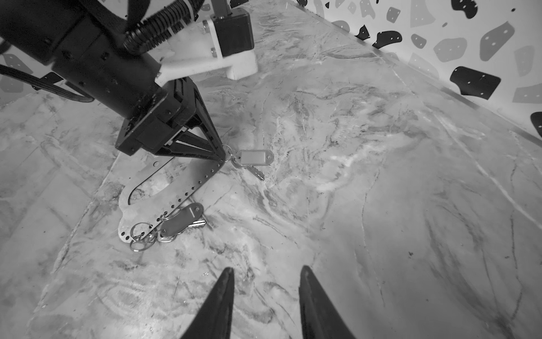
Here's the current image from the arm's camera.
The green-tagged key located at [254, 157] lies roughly 16.7 cm from the fingertips.
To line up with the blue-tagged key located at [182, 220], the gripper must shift left.
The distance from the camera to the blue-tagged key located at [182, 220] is 21.7 cm.
